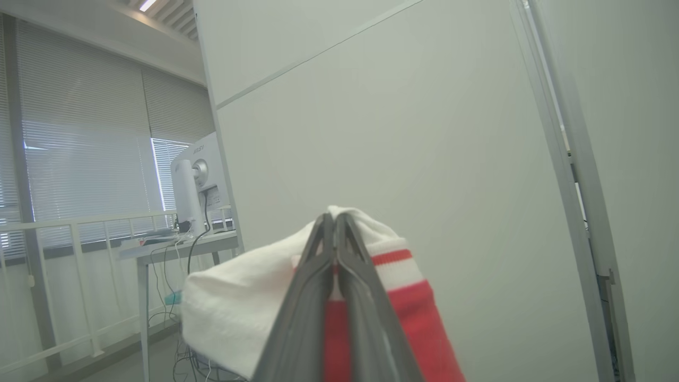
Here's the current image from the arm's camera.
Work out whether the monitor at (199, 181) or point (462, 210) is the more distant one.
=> The monitor at (199, 181)
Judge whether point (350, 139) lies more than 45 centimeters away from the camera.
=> Yes
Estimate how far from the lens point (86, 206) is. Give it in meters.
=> About 2.138 meters
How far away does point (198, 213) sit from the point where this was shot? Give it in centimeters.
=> About 123.4 centimeters
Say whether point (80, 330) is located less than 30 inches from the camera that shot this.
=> No
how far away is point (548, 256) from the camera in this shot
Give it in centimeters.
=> About 57.5 centimeters
